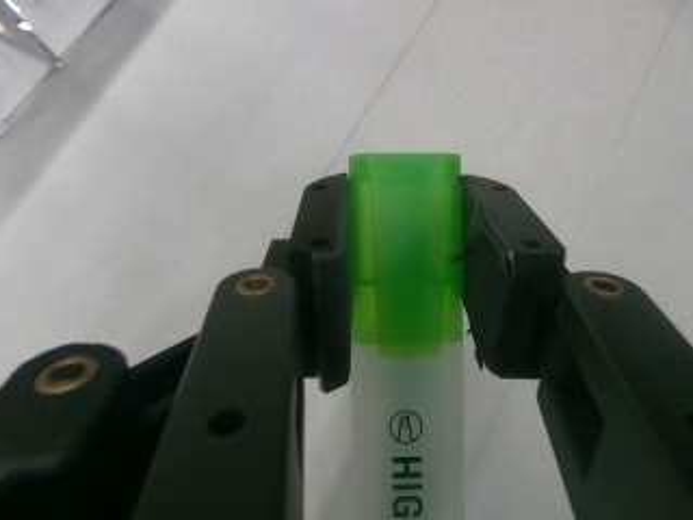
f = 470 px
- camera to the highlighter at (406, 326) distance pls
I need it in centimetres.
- 8.6 cm or so.
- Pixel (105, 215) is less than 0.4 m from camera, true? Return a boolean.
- True
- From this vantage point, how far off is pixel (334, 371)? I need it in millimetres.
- The depth is 82 mm.
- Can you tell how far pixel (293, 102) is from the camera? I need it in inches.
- The camera is 7.4 in from pixel (293, 102).
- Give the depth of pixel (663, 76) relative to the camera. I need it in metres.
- Approximately 0.185 m.
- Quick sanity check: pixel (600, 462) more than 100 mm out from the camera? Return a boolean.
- False
